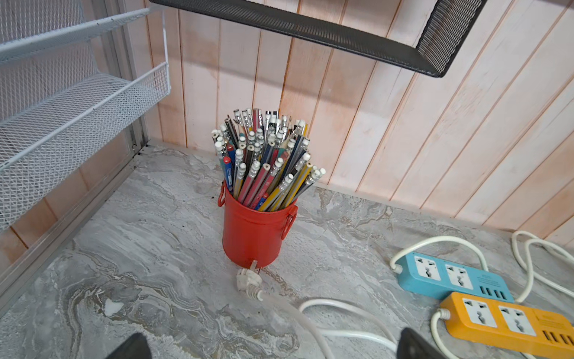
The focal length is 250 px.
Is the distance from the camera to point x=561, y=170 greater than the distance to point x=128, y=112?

yes

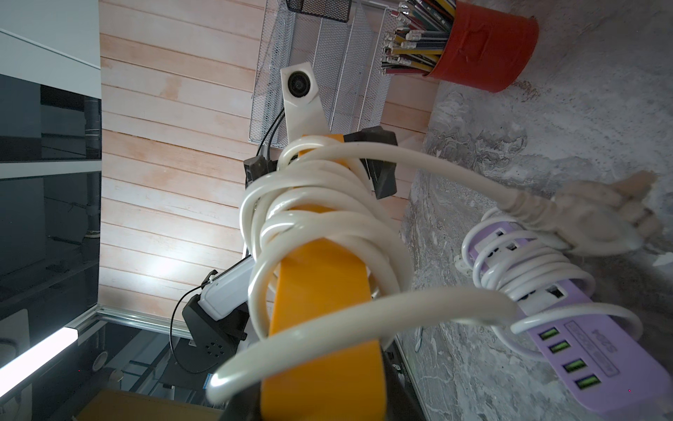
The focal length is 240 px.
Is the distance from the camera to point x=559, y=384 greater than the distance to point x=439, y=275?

no

